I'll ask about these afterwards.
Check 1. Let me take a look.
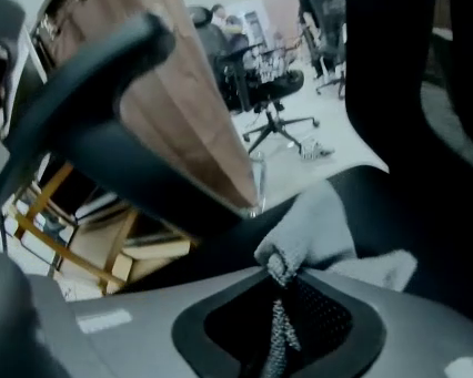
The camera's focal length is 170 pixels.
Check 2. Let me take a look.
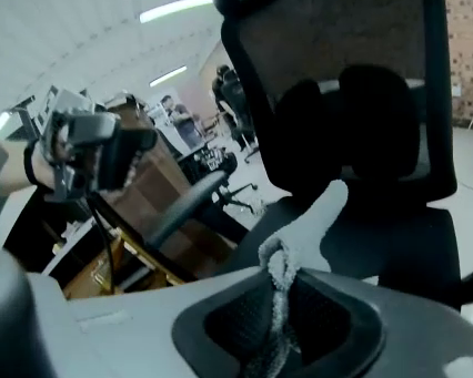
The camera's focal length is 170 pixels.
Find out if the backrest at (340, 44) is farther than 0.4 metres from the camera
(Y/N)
N.
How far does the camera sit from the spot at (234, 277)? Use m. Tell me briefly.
0.092 metres, roughly.
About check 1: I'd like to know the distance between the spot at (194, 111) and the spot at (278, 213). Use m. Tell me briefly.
About 0.410 metres.
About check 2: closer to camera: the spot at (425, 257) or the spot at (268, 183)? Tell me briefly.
I'd say the spot at (425, 257).
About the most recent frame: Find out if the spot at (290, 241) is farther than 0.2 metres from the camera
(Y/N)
N.
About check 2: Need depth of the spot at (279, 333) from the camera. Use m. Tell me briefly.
I'd estimate 0.094 metres.
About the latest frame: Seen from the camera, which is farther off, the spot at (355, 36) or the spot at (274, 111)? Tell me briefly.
The farther one is the spot at (274, 111).
